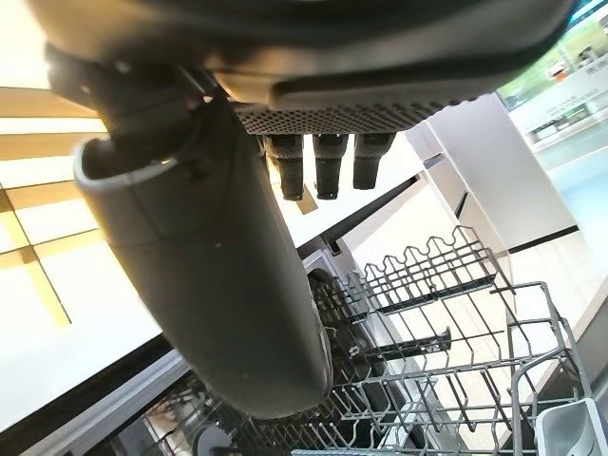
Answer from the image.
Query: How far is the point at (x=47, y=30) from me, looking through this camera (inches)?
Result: 1.6 in.
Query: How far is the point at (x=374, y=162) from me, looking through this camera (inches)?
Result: 5.6 in.
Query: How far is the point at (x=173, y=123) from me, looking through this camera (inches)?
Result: 2.0 in.
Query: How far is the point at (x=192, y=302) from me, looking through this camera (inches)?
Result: 2.5 in.
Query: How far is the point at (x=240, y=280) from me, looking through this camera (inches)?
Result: 2.5 in.
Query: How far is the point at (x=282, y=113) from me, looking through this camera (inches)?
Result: 3.0 in.
